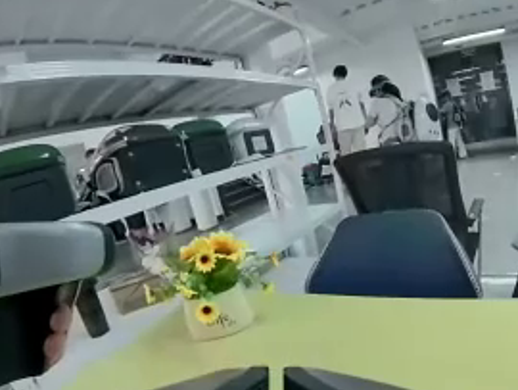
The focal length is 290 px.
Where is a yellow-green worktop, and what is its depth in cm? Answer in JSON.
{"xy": [470, 339], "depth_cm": 32.0}
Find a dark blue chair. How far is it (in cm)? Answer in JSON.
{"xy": [394, 258], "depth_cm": 70.3}
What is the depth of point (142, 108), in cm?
134.1
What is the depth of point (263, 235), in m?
1.66
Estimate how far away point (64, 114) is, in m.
1.02
